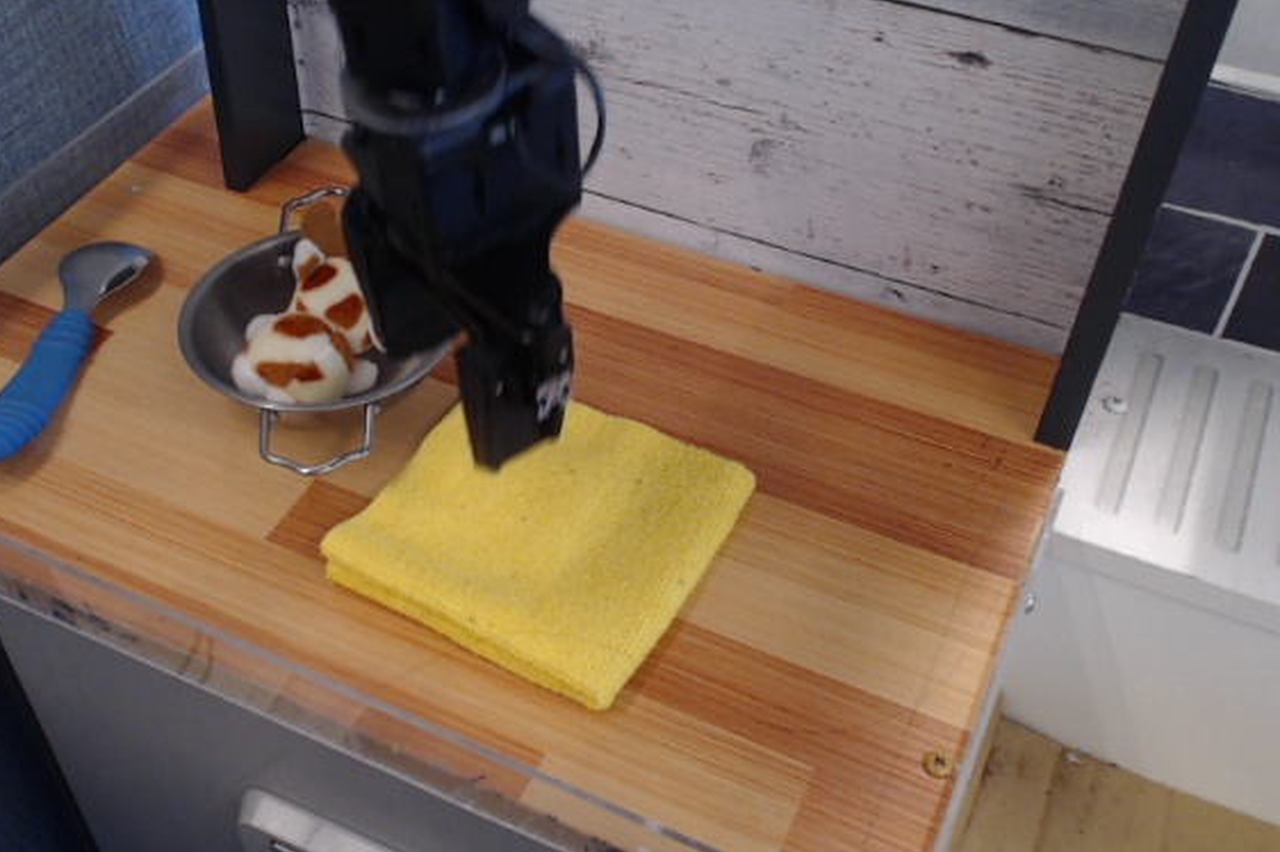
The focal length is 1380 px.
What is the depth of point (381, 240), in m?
0.39
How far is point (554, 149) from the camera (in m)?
0.35
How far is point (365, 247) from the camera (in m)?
0.39
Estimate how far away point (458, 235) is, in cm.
35.0
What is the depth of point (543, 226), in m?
0.36
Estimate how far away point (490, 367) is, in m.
0.35
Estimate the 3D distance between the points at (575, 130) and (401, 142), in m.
0.05
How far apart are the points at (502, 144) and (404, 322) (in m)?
0.09
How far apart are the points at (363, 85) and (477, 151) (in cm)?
3.1
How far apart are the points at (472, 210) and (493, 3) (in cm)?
5.7
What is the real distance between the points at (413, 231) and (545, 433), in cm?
7.3
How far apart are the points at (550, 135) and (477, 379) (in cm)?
6.4
